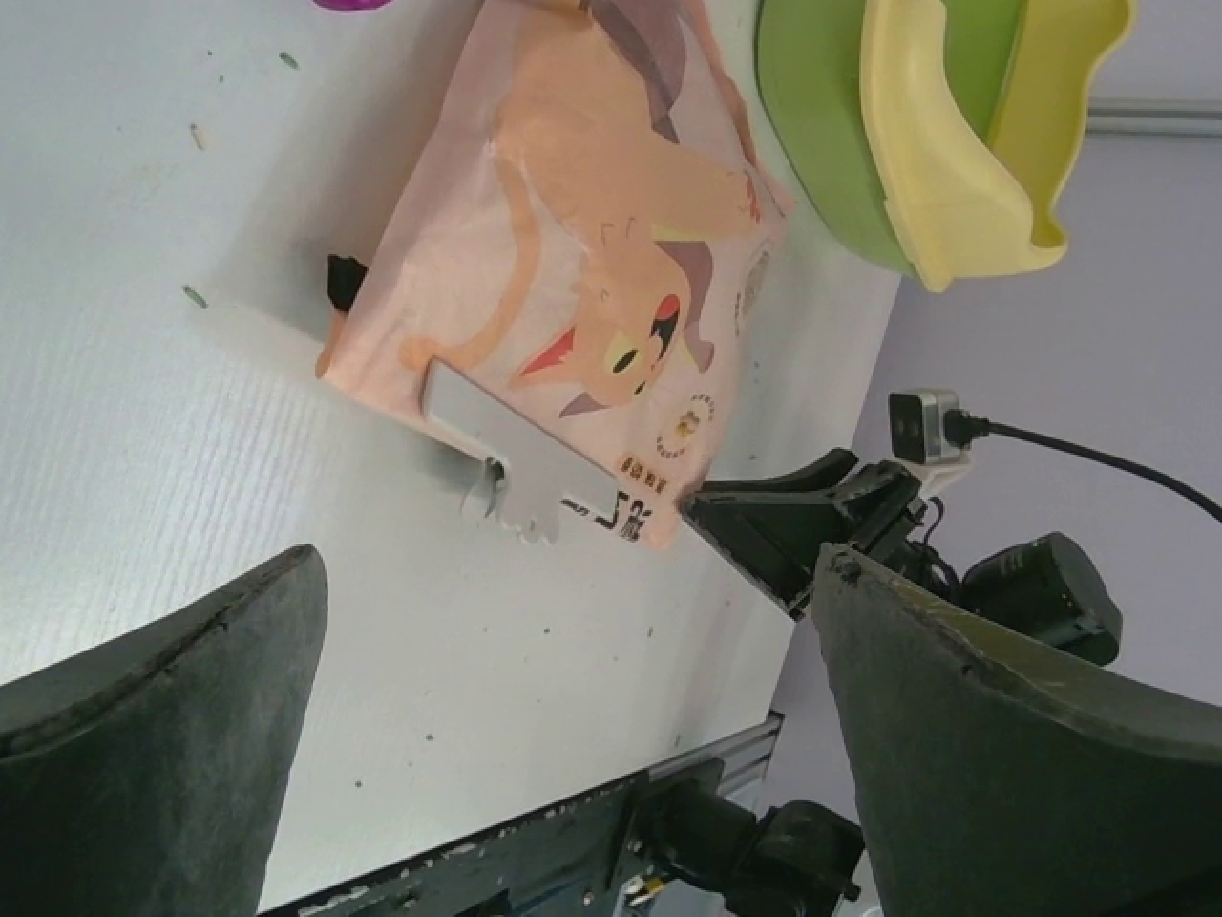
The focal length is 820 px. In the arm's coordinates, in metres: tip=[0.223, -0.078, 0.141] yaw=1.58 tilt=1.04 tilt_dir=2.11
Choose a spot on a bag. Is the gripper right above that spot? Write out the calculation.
Bag: pixel (569, 258)
Going straight down, the gripper lands at: (152, 411)
Offset right in the image ≈ 0.142 m
Offset up in the image ≈ 0.021 m
Image right, in the arm's axes = (cos(yaw), sin(yaw)) = (cos(1.58), sin(1.58)) = (-0.009, 1.000)
Image up, in the arm's axes = (-sin(yaw), cos(yaw)) = (-1.000, -0.009)
Move = offset right * image right + offset up * image up = 0.142 * (-0.009, 1.000) + 0.021 * (-1.000, -0.009) = (-0.022, 0.142) m
Target = tip + move = (0.223, -0.078) + (-0.022, 0.142) = (0.201, 0.064) m
Distance to move = sqrt((-0.022)^2 + 0.142^2) = 0.144 m
Lined up (within 0.02 m)? 0.144 >= 0.02, so no
